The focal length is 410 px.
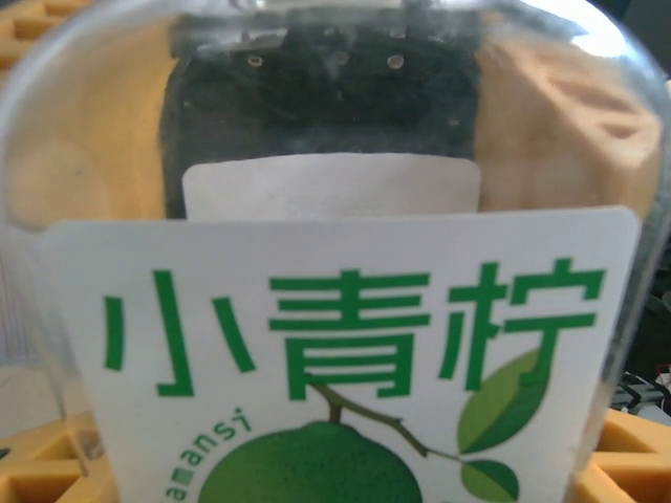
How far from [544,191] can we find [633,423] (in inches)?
1.69

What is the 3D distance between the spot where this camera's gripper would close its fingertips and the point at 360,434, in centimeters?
3.8

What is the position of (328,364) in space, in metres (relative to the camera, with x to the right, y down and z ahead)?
(0.000, 0.015, 0.053)

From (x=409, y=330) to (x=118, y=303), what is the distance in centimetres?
3.7

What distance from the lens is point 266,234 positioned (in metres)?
0.049

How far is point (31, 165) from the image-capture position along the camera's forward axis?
53mm

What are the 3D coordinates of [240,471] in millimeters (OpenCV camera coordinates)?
(-13, 31, 57)

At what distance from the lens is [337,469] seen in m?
0.058

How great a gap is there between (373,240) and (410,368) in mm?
19

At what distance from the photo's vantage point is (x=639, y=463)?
57 mm

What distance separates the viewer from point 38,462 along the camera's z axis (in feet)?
0.198

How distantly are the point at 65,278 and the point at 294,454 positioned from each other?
0.038 meters

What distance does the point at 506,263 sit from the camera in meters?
0.052

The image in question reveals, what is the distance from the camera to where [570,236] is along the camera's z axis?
5.2cm

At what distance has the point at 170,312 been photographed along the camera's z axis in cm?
5.1

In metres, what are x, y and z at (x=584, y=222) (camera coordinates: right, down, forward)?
(0.032, -0.003, 0.052)

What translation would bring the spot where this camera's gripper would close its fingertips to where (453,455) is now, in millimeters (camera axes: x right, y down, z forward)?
(16, -5, -37)

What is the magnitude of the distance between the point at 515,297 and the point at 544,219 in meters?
0.011

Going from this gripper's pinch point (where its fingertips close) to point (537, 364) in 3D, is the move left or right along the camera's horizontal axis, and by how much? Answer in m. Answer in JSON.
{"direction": "right", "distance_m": 0.026}

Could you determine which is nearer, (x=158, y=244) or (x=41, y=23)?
(x=158, y=244)

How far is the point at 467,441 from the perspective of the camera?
0.057 meters

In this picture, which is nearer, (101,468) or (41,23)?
(101,468)

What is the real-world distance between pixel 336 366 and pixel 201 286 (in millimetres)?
20
